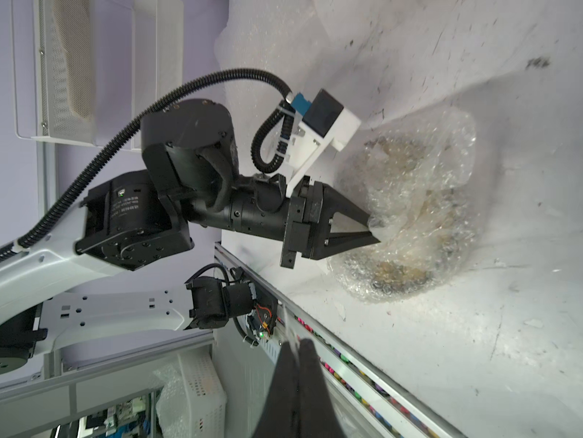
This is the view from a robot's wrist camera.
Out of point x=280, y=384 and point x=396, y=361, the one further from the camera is point x=396, y=361.
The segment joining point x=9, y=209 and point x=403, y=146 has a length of seventy-eight centimetres.
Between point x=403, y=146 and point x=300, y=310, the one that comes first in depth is point x=403, y=146.
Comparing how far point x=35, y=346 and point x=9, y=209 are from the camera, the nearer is point x=35, y=346.
